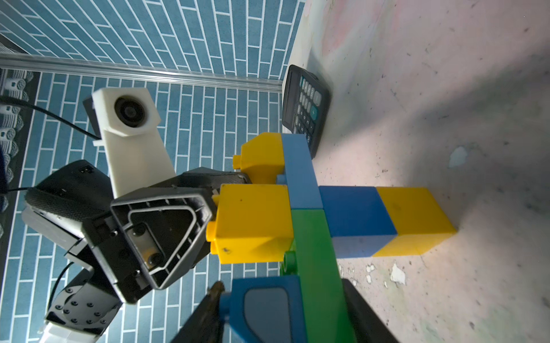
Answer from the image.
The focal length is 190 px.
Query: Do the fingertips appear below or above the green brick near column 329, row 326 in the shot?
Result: Above
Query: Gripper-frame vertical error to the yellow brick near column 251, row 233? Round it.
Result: Up by 0.02 m
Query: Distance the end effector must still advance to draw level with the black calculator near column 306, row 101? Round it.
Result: 0.30 m
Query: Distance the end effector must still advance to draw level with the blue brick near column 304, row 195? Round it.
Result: 0.03 m
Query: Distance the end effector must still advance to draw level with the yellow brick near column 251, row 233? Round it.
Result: 0.01 m
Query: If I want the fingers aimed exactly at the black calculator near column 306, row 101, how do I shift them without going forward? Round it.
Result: Right by 0.05 m, then up by 0.05 m
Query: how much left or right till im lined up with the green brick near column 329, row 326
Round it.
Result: Right by 0.02 m
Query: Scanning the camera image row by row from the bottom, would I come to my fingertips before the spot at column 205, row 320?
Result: No
